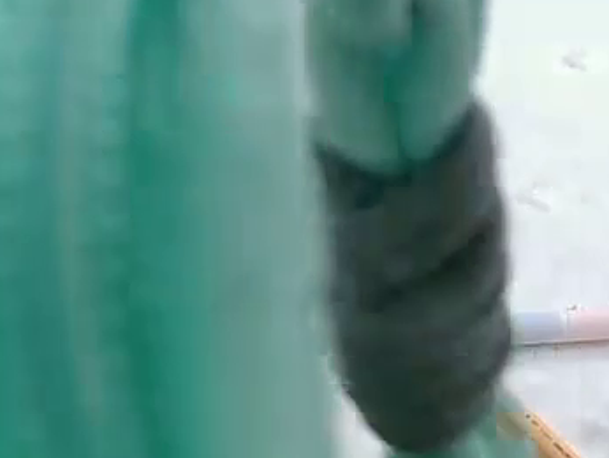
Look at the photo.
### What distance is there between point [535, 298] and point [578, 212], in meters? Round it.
roughly 0.06 m

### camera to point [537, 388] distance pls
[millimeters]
Maybe 292 mm.

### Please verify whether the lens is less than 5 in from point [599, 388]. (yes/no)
no

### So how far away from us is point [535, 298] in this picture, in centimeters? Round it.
Depth: 33 cm.

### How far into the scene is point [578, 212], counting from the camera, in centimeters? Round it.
36 cm.

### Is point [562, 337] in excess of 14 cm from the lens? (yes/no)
yes

